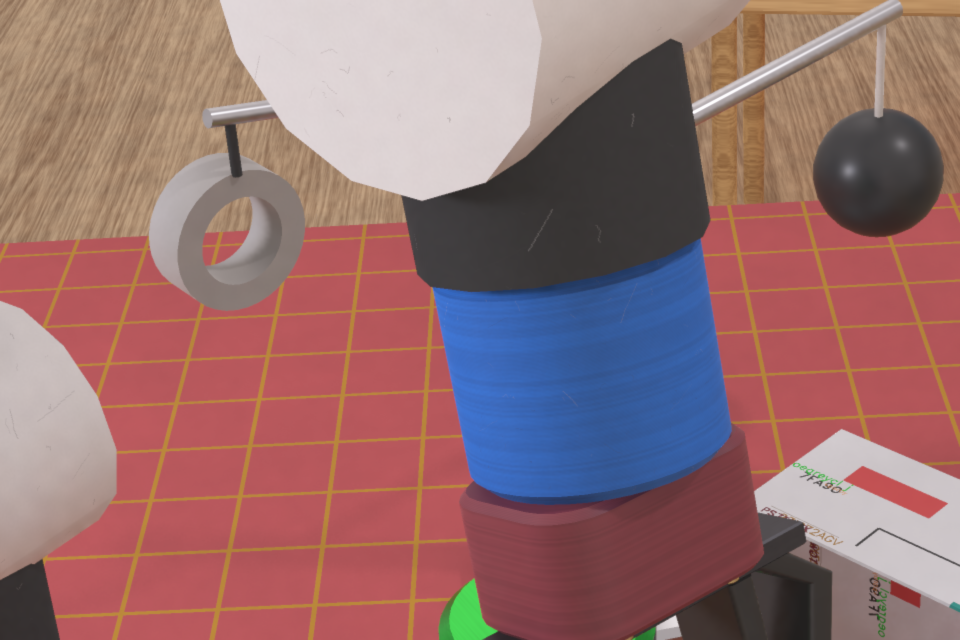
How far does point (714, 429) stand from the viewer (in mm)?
439

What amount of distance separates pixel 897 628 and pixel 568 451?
36.1 cm

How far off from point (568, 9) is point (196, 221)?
32.0cm

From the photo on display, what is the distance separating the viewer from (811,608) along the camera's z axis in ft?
1.612

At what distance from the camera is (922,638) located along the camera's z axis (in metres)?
0.742

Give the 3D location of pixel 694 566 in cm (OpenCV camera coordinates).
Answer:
(4.7, 5.4, 44.8)

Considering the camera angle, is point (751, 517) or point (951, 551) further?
point (951, 551)

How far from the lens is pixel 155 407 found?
1025 mm

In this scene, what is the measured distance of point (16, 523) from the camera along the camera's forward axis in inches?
24.15

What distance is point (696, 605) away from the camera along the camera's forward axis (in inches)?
19.05

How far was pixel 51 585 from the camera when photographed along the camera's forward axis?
0.902 m

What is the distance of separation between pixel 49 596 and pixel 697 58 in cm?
260.6

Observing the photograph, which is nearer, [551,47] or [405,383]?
[551,47]

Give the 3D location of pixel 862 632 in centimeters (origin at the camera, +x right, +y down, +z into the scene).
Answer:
(14.4, 11.8, 76.4)

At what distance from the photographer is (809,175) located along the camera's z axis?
2800mm

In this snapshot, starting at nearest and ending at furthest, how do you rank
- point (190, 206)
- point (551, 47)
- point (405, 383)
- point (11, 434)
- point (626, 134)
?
1. point (551, 47)
2. point (626, 134)
3. point (11, 434)
4. point (190, 206)
5. point (405, 383)

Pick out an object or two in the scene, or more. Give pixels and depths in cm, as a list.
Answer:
- ball [878,172]: 86.5 cm

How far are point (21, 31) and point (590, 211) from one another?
3195 mm
